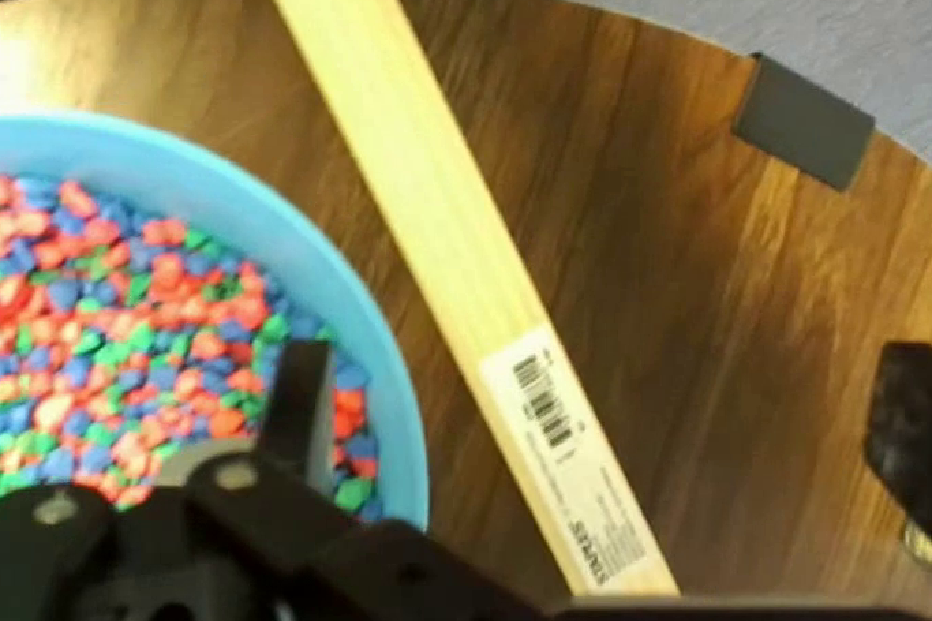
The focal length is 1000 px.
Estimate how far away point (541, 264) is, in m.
0.306
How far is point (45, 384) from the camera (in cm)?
24.4
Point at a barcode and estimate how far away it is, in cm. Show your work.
Pixel: (545, 407)
Endpoints: (523, 359), (561, 443)
Apparent span = √((561 - 523)² + (443 - 359)²) = 92 px
Physical span ≈ 2.9 cm
Distance = focal length · physical span / apparent span = 1000 · 2.9 / 92 = 31.5 cm
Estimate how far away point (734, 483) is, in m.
0.335
